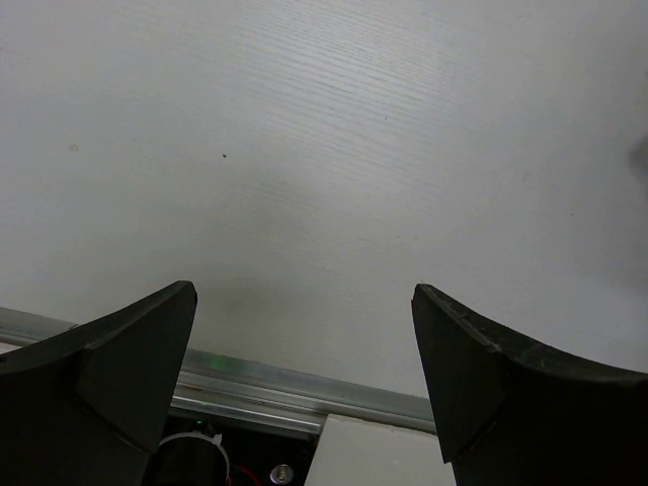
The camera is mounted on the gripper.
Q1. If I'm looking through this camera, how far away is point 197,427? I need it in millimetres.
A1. 315mm

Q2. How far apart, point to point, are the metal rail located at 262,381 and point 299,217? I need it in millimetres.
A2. 142mm

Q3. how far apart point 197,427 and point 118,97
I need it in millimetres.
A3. 253mm

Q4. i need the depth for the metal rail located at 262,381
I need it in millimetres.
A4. 331mm

